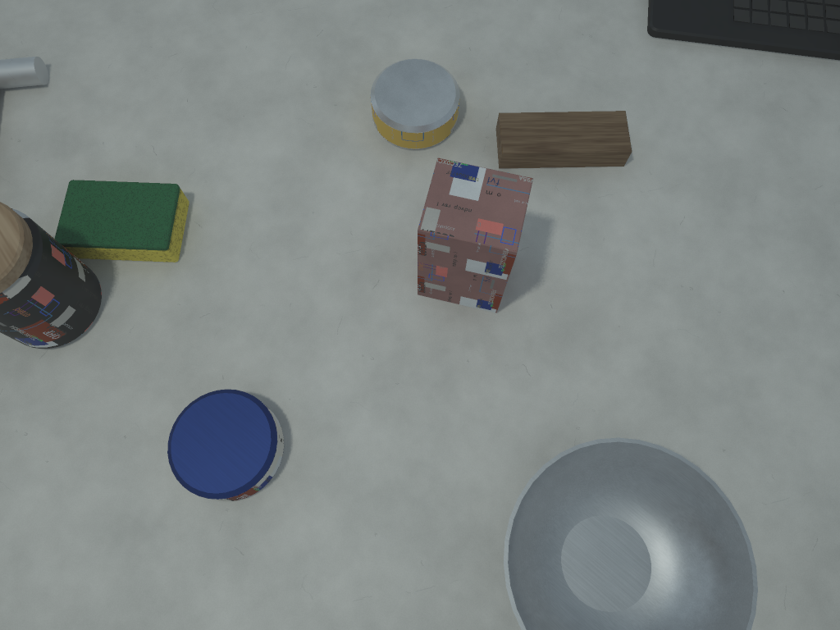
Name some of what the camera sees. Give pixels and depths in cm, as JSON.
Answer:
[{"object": "bowl", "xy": [627, 545], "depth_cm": 50.2}, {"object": "box", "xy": [470, 234], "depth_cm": 45.6}]

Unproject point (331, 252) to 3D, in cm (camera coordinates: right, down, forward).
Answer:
(-8.1, -5.8, 59.0)

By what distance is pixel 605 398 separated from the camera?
54.5 cm

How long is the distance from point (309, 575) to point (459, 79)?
485 millimetres

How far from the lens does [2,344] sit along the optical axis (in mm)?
559

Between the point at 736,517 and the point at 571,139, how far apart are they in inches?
13.79

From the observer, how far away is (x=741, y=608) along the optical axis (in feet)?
1.45

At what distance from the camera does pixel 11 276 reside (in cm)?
45.7

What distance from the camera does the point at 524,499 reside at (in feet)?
1.54

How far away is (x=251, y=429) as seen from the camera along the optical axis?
1.641 feet

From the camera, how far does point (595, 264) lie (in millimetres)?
587

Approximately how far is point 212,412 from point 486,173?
28.0 centimetres

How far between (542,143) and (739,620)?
16.34 inches

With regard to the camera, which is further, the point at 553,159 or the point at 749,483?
the point at 553,159

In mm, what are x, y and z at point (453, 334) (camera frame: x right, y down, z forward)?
(29, 17, 564)

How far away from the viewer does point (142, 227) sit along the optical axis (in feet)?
1.85

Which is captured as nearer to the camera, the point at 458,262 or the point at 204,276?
the point at 458,262

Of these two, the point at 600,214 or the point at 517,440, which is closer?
the point at 517,440
